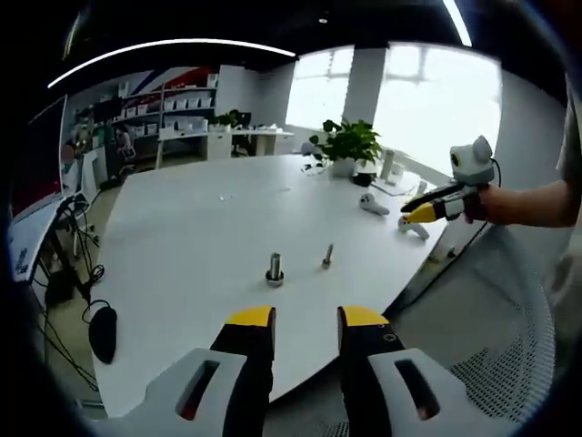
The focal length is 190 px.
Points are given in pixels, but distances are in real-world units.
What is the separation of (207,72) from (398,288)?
649.8cm

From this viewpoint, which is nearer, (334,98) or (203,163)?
(203,163)

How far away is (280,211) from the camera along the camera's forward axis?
62.4 cm

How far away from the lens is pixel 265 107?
482.0 centimetres

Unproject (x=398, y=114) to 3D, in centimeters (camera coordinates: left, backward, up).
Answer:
(-137.0, -224.3, 157.2)

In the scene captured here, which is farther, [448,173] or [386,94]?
[386,94]

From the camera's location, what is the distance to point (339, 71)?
9.453 ft

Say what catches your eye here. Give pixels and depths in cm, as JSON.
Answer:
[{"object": "green potted plant", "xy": [346, 145], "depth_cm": 100.5}, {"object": "thinner grey threaded stud", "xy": [327, 259], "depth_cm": 41.8}]

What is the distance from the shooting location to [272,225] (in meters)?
0.544

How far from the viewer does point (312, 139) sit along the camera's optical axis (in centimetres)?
107.7

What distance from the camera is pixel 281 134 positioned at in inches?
133.12

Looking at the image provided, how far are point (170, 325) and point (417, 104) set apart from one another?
3.095 meters

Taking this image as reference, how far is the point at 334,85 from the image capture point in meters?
3.097

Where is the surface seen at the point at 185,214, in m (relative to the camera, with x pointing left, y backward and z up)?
(0.372, -0.518, 0.025)

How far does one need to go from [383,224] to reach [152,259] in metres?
0.719

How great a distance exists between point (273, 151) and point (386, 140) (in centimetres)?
210.4

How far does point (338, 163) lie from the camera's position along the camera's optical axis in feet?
3.617
